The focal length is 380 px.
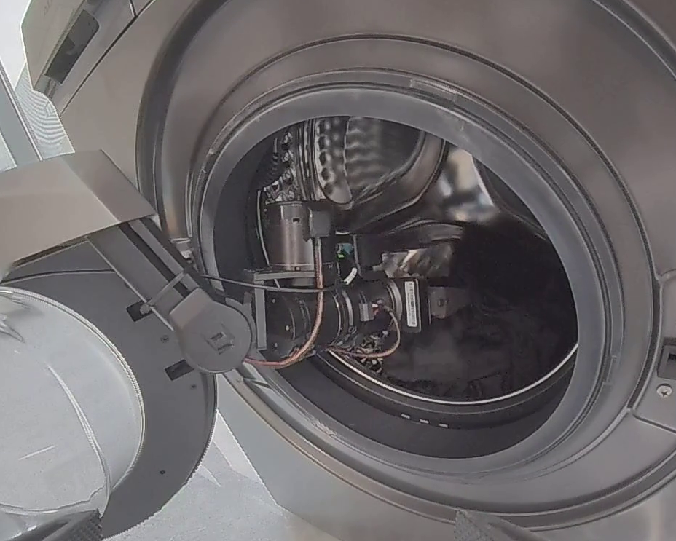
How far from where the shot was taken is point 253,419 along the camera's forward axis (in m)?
0.445

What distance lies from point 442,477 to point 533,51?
31.4 centimetres

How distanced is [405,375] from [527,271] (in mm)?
195

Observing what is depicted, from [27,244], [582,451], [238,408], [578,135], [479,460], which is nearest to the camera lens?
[578,135]

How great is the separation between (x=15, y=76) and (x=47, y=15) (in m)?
2.332

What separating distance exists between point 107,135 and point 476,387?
1.454 feet

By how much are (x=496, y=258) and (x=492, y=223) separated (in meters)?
0.043

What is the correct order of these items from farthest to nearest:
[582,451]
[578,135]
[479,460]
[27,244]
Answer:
1. [479,460]
2. [582,451]
3. [27,244]
4. [578,135]

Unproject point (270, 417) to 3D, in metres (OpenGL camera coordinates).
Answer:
(-0.077, -0.174, -0.422)

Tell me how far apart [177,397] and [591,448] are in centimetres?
37.1

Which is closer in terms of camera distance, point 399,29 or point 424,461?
point 399,29

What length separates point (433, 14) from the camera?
148mm

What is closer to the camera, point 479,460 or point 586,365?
point 586,365

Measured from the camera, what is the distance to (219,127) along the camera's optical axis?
0.244 metres

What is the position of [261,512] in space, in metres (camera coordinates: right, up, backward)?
(-0.134, -0.462, -0.620)

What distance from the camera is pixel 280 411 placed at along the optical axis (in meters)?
0.410

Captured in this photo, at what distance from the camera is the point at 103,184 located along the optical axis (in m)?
0.211

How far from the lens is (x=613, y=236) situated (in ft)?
0.515

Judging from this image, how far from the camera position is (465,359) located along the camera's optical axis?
41.3cm

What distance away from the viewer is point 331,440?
0.379 metres

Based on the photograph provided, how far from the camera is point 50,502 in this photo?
32.1cm

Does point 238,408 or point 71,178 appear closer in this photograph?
point 71,178

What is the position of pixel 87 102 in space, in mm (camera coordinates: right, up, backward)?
(-223, 165, -291)
